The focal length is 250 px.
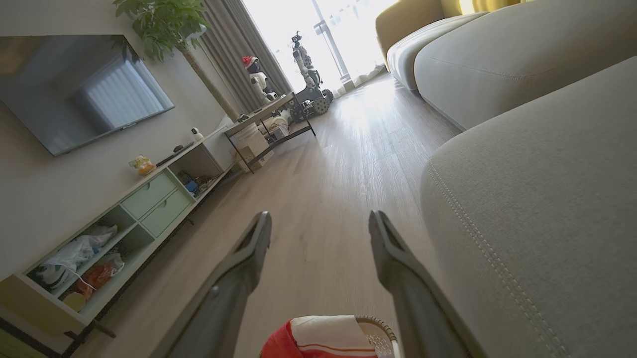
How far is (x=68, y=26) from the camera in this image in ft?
6.734

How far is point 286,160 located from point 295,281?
1530mm

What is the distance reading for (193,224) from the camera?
2085 mm

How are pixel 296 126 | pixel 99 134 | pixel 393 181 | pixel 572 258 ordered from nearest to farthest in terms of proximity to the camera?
pixel 572 258 < pixel 393 181 < pixel 99 134 < pixel 296 126

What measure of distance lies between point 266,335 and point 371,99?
7.755 ft

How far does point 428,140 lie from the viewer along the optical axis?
48.97 inches

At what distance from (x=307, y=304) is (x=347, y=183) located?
0.672 metres

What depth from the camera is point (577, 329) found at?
0.164 metres

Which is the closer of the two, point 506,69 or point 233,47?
point 506,69

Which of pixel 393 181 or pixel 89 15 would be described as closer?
pixel 393 181

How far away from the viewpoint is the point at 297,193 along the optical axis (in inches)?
60.17

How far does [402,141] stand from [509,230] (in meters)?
1.211

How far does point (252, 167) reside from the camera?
255.5cm

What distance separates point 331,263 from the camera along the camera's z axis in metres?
0.866

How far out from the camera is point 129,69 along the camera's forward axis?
2.281 m

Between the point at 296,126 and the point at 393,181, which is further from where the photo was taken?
the point at 296,126

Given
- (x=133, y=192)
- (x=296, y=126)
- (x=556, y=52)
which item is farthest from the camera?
(x=296, y=126)

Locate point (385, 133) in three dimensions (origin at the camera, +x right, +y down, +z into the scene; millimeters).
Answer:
(447, -292, 1611)

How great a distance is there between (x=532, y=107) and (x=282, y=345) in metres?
0.616

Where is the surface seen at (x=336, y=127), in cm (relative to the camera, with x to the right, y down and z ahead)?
(18.3, -49.1, 239.6)

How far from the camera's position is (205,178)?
2358 millimetres

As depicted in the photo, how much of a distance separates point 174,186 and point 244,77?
98.71 inches

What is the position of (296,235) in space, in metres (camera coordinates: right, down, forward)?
(-0.092, 0.260, 1.131)
